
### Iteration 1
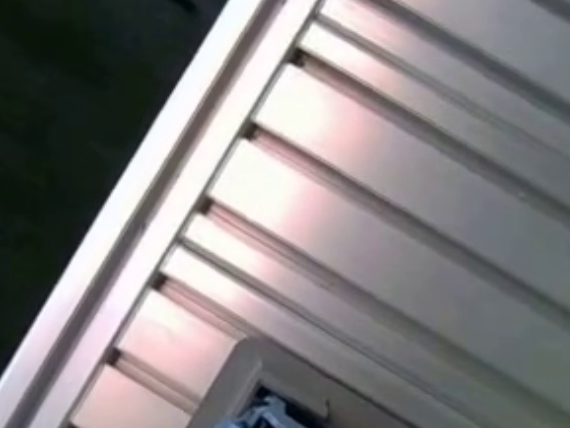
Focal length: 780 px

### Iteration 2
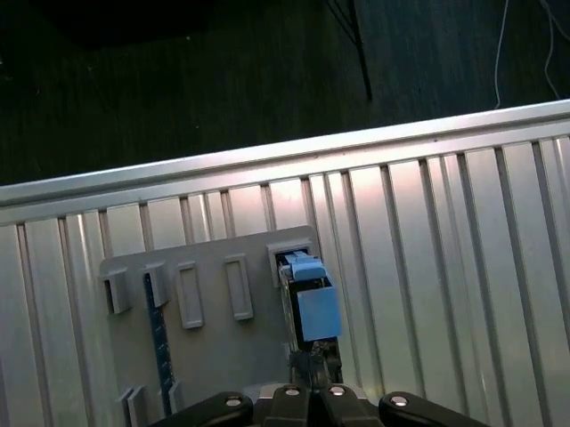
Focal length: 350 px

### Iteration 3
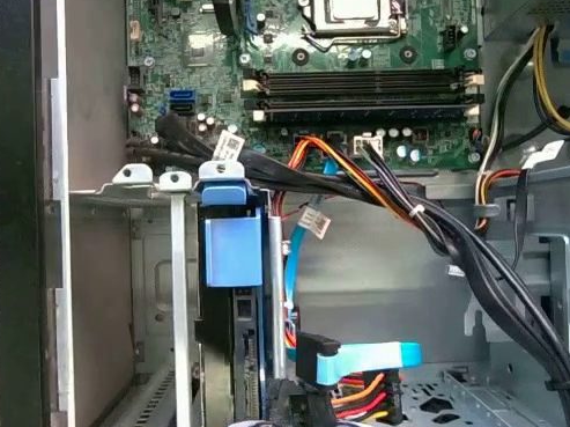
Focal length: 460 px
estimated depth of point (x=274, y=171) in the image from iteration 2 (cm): 34.3
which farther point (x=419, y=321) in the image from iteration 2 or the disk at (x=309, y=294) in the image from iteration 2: point (x=419, y=321) in the image from iteration 2
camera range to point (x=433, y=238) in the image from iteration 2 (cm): 34.6
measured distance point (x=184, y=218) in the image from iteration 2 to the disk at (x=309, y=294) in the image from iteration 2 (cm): 19.5
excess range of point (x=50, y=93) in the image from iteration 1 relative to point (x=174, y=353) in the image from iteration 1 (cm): 87.9
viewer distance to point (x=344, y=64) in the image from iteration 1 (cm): 36.6
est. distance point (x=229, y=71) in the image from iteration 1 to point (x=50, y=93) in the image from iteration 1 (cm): 92.7
